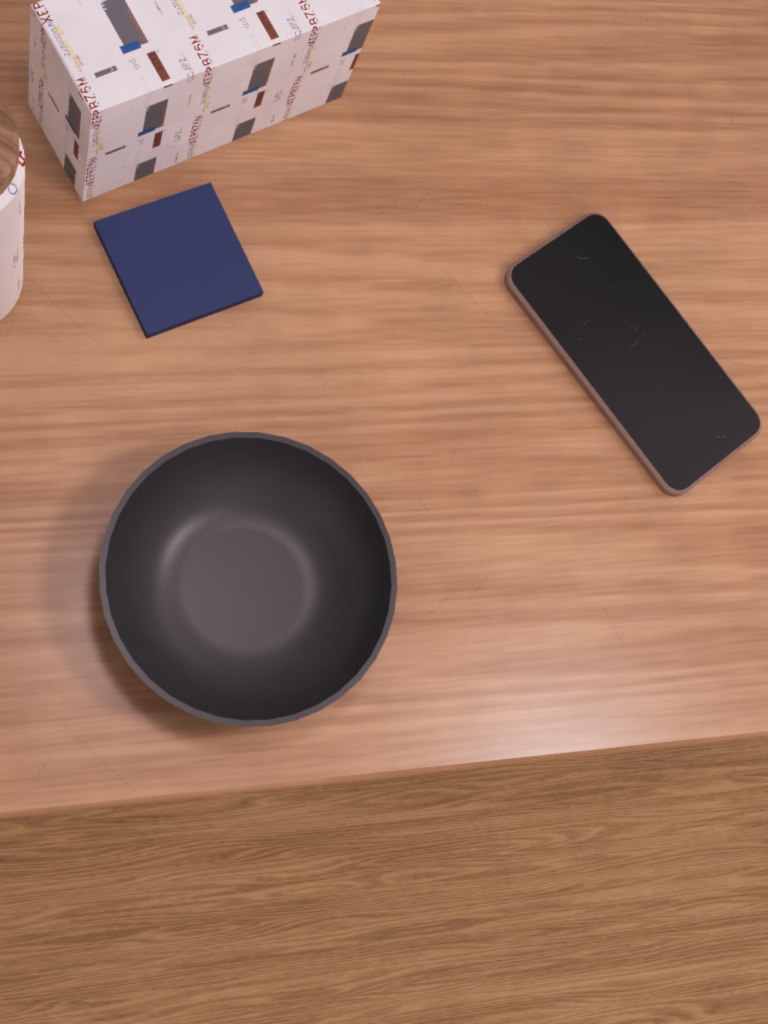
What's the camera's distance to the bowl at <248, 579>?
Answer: 72.0 centimetres
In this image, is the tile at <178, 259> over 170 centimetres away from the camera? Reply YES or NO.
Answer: NO
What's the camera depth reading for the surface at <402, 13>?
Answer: 82.6 centimetres
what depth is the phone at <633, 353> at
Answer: 80.0 centimetres
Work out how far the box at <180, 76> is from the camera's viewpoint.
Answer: 67.8 centimetres
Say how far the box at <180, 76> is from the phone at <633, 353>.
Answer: 29.0 centimetres
